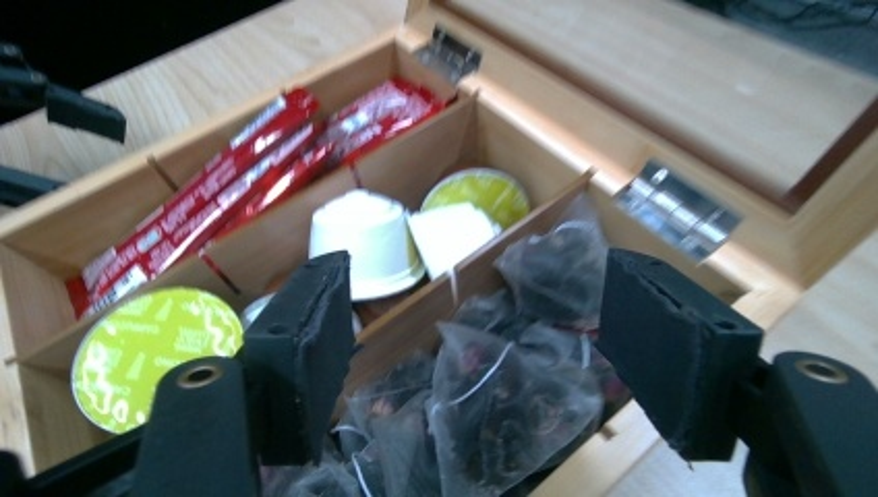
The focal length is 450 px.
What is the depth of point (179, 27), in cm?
123.9
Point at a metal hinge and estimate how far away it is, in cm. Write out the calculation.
Position in the image: (682, 214)
Opposite edges: (634, 182), (722, 241)
Size in the image = sqrt((722 - 634)^2 + (241 - 182)^2) = 106 px
Real size ≈ 3.6 cm
Distance = focal length * real size / size in the image = 450 * 3.6 / 106 = 15.3 cm
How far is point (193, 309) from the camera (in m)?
0.166
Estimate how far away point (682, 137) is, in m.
0.163
